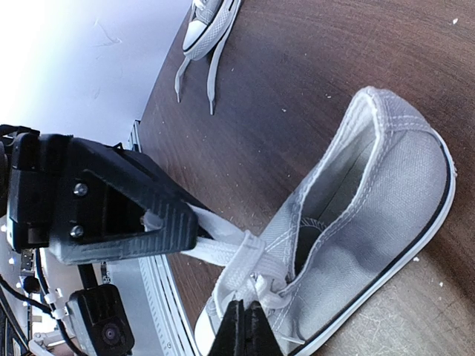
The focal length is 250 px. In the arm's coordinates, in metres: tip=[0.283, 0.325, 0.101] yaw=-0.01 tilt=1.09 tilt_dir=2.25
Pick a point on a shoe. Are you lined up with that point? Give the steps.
Shoe: pixel (367, 209)
Spot straight below the gripper: (317, 295)
Offset right in the picture: about 0.037 m
Offset up in the picture: about 0.040 m
Picture right, in the arm's axes = (cos(yaw), sin(yaw)) = (cos(-0.01), sin(-0.01)) = (1.000, -0.010)
Picture up, in the arm's axes = (-sin(yaw), cos(yaw)) = (0.010, 1.000)
Move = offset right * picture right + offset up * picture up = 0.037 * (1.000, -0.010) + 0.040 * (0.010, 1.000) = (0.037, 0.040) m
Goal = tip + move = (0.283, 0.325) + (0.037, 0.040) = (0.320, 0.365) m
Distance to move = sqrt(0.037^2 + 0.040^2) = 0.054 m
Lined up (within 0.02 m)? 0.054 >= 0.02, so no
